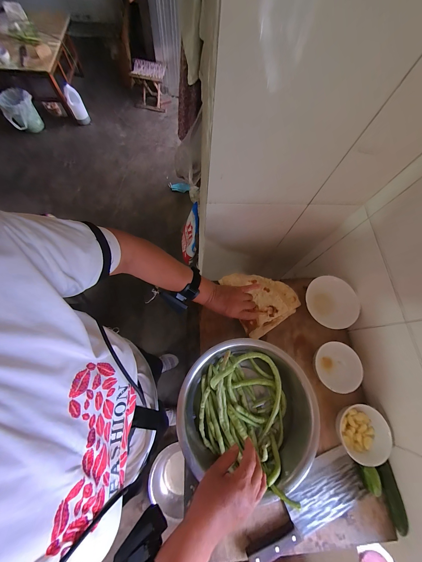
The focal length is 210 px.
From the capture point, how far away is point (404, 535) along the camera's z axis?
42.3 centimetres

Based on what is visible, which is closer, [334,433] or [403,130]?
[403,130]

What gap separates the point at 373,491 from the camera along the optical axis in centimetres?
43.3

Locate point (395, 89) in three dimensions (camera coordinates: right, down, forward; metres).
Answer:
(0.252, -0.263, 0.284)

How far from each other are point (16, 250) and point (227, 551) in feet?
2.096

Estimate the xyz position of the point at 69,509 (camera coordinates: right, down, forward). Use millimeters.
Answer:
(-139, 225, 204)

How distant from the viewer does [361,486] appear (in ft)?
1.477

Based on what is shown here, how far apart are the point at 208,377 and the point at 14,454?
0.359m

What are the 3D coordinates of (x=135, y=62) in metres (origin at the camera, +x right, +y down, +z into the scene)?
(-0.560, -1.625, 1.538)

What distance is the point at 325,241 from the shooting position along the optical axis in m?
0.639

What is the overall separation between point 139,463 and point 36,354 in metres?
0.279

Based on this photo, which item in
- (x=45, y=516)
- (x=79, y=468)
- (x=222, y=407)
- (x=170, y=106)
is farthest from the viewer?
(x=170, y=106)

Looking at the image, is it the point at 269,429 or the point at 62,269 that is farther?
the point at 269,429

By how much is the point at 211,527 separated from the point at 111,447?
171mm

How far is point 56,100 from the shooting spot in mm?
1645

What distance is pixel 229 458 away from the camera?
33.3 centimetres

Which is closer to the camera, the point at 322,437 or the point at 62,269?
the point at 62,269

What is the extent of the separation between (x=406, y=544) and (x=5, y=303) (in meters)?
0.813

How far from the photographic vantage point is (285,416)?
1.561 ft

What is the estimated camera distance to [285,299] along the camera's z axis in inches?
21.92

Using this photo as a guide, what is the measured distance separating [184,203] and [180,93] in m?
0.782

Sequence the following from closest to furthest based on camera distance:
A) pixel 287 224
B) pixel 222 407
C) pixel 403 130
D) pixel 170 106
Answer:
pixel 403 130, pixel 222 407, pixel 287 224, pixel 170 106

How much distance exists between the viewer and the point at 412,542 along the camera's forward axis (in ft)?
1.362
